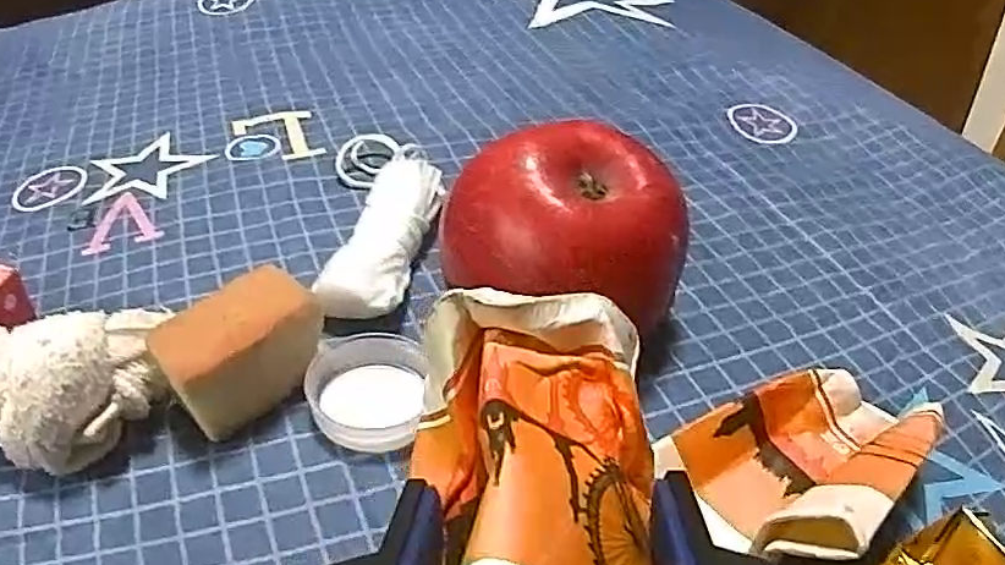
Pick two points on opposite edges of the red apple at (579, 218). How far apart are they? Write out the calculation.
Actual span ~ 7.2 cm
Opposite edges: (453, 184), (686, 247)
Span in pixels = sqrt((686 - 453)**2 + (247 - 184)**2) = 241 px
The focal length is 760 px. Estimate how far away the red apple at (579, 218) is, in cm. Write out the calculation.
Depth = focal length * actual span / span in pixels = 760 * 7.2 / 241 = 22.7 cm
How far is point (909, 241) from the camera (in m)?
0.324
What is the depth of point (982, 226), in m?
0.343
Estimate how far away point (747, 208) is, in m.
0.329
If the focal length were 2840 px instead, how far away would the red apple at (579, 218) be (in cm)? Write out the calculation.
Depth = focal length * actual span / span in pixels = 2840 * 7.2 / 241 = 84.8 cm
